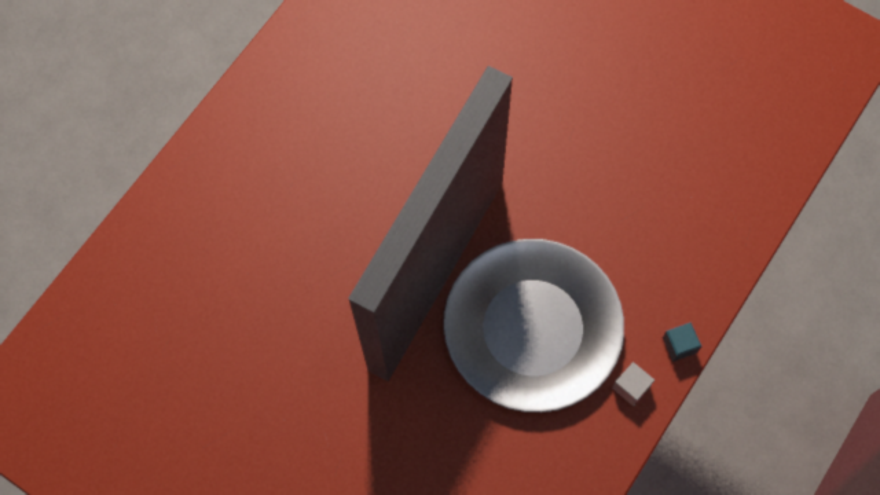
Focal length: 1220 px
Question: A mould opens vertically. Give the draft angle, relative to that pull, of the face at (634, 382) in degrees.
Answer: 90 degrees

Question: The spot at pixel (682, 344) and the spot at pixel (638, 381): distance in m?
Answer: 0.050 m

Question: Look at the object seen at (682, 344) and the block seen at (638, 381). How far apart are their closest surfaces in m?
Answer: 0.029 m

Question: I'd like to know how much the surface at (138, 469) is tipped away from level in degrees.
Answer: 0 degrees

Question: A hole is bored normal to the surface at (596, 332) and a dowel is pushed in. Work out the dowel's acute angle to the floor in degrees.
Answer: 65 degrees

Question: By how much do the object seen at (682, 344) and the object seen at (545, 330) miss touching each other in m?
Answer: 0.035 m

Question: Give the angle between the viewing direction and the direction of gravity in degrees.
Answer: 20 degrees

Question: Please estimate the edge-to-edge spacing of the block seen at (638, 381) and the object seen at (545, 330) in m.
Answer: 0.008 m

